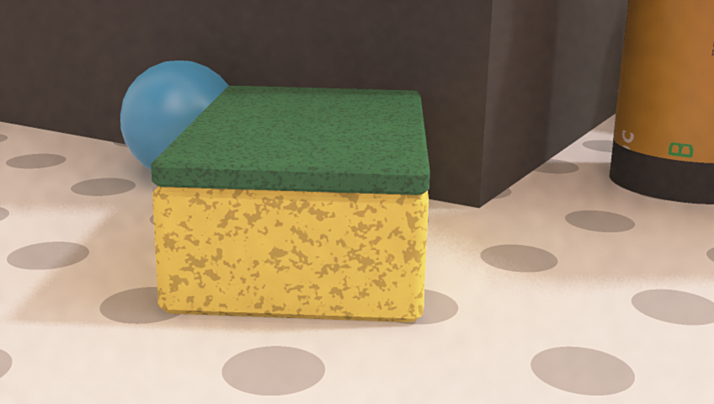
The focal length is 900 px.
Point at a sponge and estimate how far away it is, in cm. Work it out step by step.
Location: (295, 206)
Endpoints: (152, 199), (427, 206)
Apparent size = √((427 - 152)² + (206 - 199)²) = 275 px
Actual size ≈ 6.4 cm
Depth = focal length × actual size / apparent size = 900 × 6.4 / 275 = 20.9 cm
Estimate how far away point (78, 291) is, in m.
0.233
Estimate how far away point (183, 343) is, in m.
0.206
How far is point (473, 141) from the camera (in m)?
0.301
